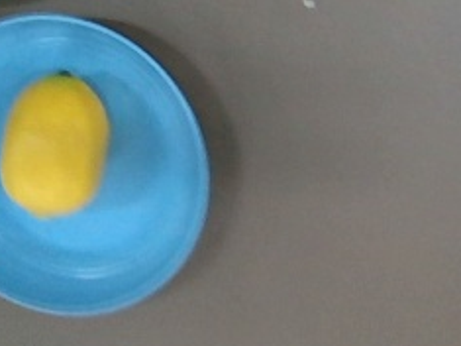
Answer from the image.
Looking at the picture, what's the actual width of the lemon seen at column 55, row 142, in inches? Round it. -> 2 in
